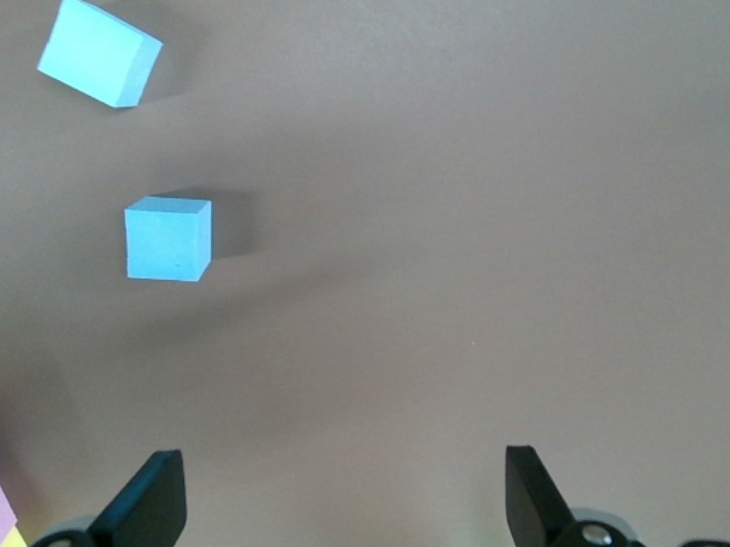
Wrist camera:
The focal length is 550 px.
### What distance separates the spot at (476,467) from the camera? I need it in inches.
Close to 25.2 inches.

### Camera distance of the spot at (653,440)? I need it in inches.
Somewhere near 25.5 inches.

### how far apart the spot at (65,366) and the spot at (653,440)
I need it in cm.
Approximately 66.6 centimetres.

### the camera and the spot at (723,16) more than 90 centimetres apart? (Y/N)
N

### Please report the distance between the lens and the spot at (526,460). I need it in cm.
Somewhere near 13.5 centimetres.

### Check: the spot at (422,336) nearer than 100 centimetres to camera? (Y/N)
Y

